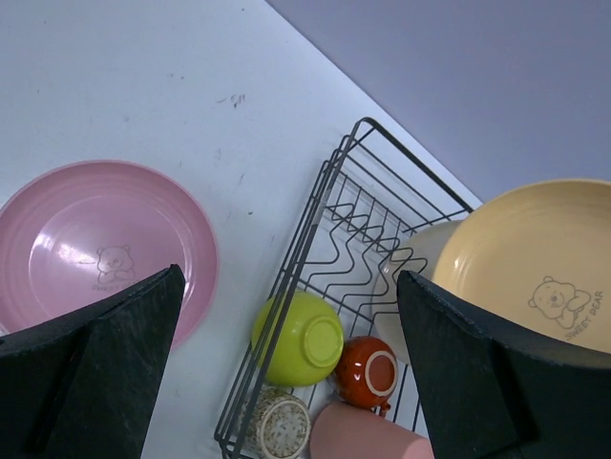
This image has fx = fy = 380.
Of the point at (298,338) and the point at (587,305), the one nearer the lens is the point at (587,305).
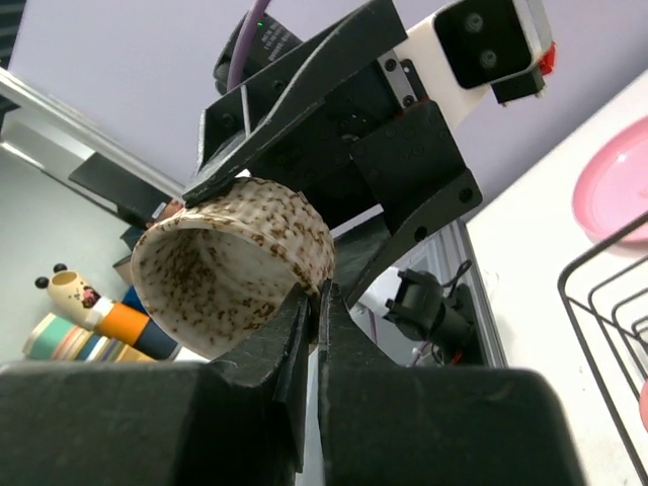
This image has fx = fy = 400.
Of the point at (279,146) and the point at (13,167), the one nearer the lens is the point at (279,146).
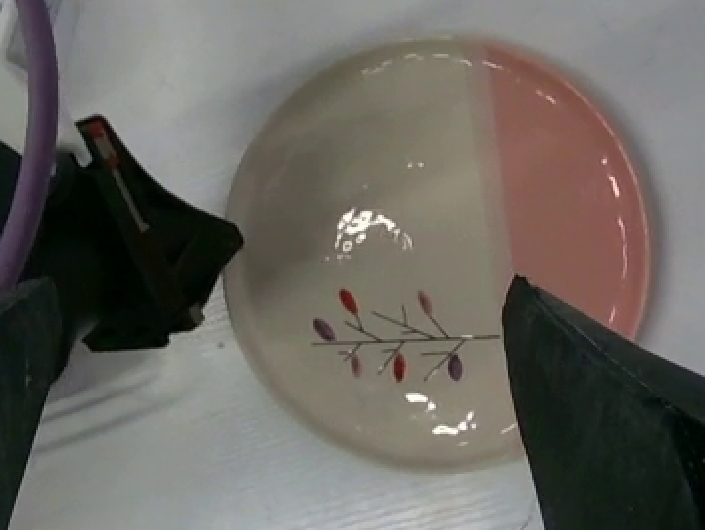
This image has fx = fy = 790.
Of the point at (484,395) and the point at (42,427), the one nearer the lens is the point at (484,395).
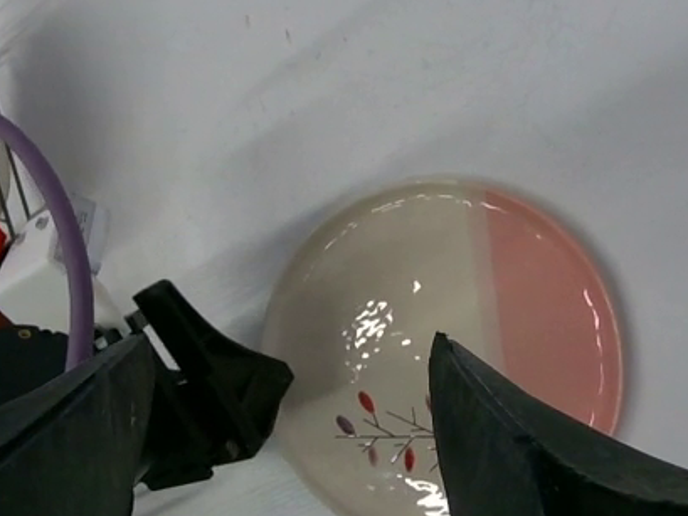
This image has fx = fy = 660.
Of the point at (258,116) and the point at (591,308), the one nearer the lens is the point at (591,308).
